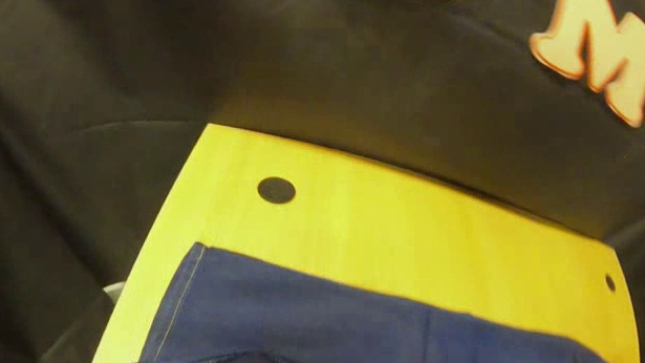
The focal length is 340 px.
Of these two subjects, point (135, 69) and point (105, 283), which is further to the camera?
point (105, 283)

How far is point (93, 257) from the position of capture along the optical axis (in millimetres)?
619

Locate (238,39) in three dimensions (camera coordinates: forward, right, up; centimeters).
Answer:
(39.9, -9.6, 21.7)

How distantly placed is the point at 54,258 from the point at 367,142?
2.208 feet

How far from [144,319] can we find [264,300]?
125 millimetres

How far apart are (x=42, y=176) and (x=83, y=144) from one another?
11.3 centimetres

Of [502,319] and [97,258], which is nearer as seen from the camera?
[502,319]

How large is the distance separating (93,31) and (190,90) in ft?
0.613

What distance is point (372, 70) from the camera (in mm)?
426

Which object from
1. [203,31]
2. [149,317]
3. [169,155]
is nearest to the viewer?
[149,317]

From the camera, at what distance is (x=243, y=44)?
40.6cm

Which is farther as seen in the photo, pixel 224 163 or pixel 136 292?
pixel 224 163

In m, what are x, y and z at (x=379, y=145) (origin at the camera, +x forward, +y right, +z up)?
(0.539, 0.093, 0.068)

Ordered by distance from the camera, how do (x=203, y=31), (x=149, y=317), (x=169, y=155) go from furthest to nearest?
(x=169, y=155) > (x=203, y=31) > (x=149, y=317)

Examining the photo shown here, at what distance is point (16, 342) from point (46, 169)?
43.1 cm

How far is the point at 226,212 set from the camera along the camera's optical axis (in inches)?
15.70

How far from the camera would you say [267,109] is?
0.500 m

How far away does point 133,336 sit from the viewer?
242mm

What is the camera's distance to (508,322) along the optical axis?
0.392 metres

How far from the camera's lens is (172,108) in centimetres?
49.1

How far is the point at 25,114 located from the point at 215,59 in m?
0.327

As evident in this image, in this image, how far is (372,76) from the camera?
17.08 inches

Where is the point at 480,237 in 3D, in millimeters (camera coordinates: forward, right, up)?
(505, 265, -89)
